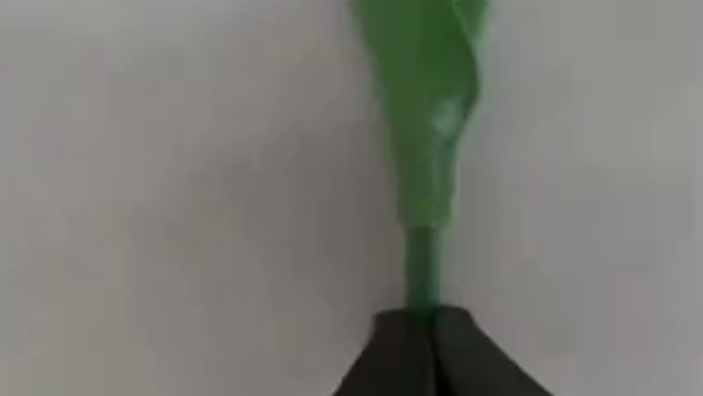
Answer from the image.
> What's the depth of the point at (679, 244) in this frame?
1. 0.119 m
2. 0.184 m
1. 0.119 m
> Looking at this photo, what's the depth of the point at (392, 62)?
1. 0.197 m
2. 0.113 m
2. 0.113 m
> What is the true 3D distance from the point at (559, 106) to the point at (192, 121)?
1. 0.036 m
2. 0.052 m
2. 0.052 m
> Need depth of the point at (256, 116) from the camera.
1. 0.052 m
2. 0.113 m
2. 0.113 m
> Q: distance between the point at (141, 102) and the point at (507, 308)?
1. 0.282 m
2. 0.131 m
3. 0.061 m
3. 0.061 m
